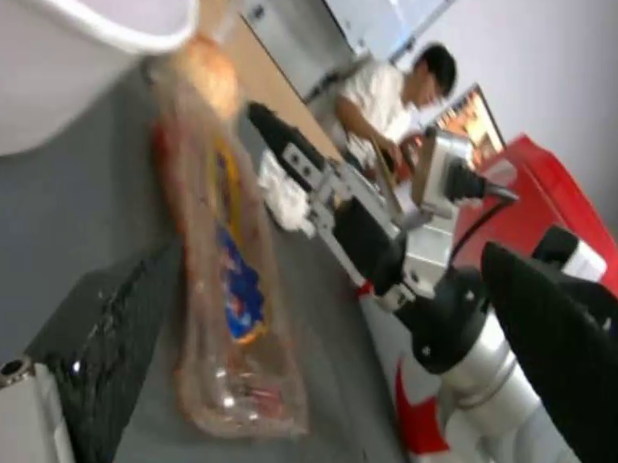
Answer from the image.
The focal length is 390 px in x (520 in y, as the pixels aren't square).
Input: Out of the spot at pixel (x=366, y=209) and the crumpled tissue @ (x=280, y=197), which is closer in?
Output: spot at pixel (x=366, y=209)
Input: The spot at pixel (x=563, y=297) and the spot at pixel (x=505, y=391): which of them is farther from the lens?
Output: spot at pixel (x=505, y=391)
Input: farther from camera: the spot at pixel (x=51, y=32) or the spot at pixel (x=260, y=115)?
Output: spot at pixel (x=260, y=115)
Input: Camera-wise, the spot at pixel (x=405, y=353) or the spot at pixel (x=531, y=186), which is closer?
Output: spot at pixel (x=531, y=186)
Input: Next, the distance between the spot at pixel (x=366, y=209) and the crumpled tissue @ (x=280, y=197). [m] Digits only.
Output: 0.202
